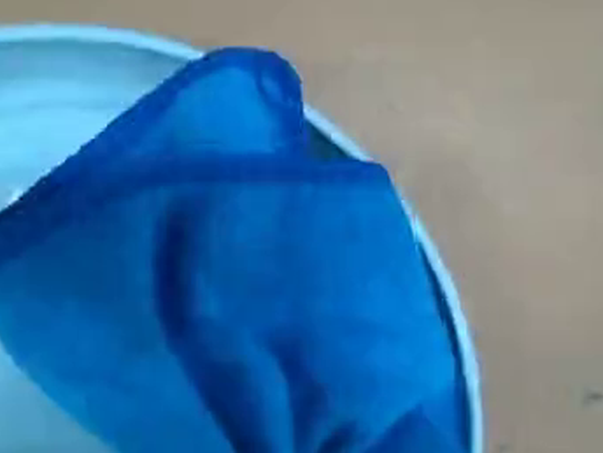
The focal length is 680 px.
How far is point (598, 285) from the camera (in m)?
0.20
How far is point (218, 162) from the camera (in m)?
0.14
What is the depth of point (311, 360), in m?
0.14
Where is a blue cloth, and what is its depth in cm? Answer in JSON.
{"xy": [211, 283], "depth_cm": 13.5}
